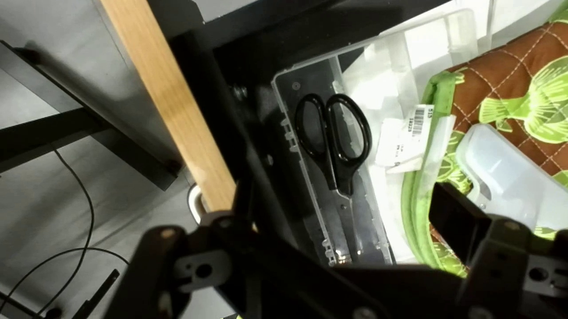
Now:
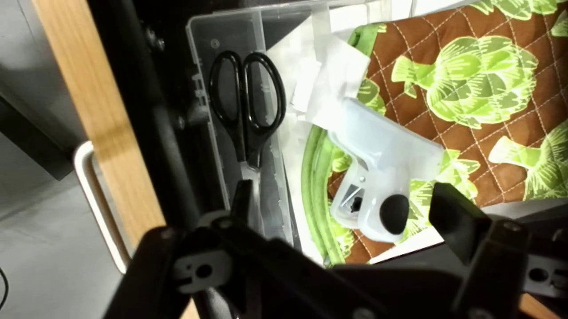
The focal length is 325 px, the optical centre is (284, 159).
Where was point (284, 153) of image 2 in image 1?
[373, 180]
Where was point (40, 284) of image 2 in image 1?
hidden
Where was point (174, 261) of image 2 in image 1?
on the gripper
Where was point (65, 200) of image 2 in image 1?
[170, 206]
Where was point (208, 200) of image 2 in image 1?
[307, 231]
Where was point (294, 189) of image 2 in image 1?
[386, 209]
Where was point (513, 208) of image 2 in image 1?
out of view
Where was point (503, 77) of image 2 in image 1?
out of view
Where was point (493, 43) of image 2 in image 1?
out of view
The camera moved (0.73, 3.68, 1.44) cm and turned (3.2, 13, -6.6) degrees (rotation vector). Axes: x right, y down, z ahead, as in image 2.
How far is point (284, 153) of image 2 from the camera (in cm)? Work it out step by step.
In image 1: (373, 180)
Lens distortion: small
Without the rotation = (373, 180) rotated by (-3.2, -13, 6.6) degrees = (294, 203)
Shift in y = 203 - 153 = 50 px
Pixels from centre = 203 - 159 = 44 px
Depth = (focal length * move down - pixels from centre * move ahead) / shift = (325 * 3.68 - 44 * 1.44) / 50 = (1196 - 63.36) / 50 = 1132.64 / 50 = 22.7 cm
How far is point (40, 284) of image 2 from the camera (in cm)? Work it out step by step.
In image 1: hidden, so can't triangulate
Estimated depth: about 103.2 cm
